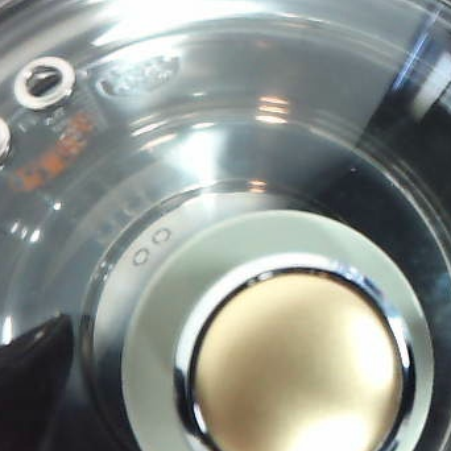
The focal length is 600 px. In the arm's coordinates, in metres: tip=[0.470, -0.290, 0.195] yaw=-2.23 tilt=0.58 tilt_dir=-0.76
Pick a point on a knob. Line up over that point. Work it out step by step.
Knob: pixel (293, 373)
Spot straight below the gripper: (275, 331)
Gap right in the image ≈ 0.003 m
Gap up in the image ≈ -0.008 m
Image right, in the arm's axes = (cos(yaw), sin(yaw)) = (cos(-2.23), sin(-2.23)) = (-0.612, -0.790)
Image up, in the arm's axes = (-sin(yaw), cos(yaw)) = (0.790, -0.612)
Move = gap right × image right + gap up × image up = 0.003 × (-0.612, -0.790) + (-0.008) × (0.790, -0.612) = (-0.008, 0.003) m
New position = tip + move = (0.470, -0.290) + (-0.008, 0.003) = (0.462, -0.287) m
Length of the move = √((-0.008)² + 0.003²) = 0.009 m
Lined up already (within 0.02 m)? 0.009 < 0.02, so yes
